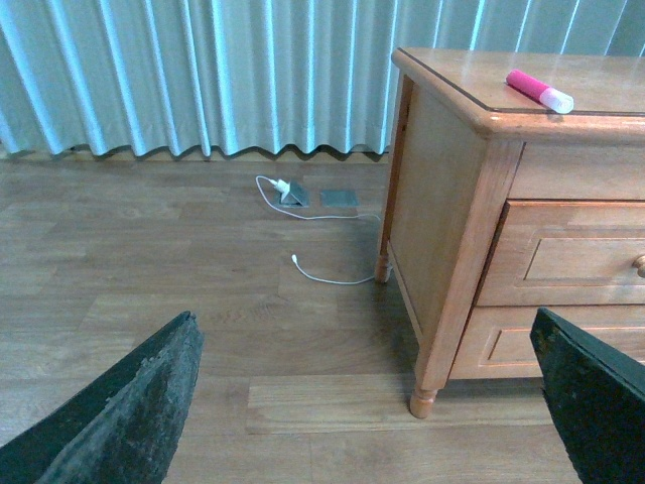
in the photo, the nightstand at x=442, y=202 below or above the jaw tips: above
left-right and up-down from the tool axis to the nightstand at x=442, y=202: right by 5.6 in, down by 5.4 in
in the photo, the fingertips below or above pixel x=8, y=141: below
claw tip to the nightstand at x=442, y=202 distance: 17.2 in
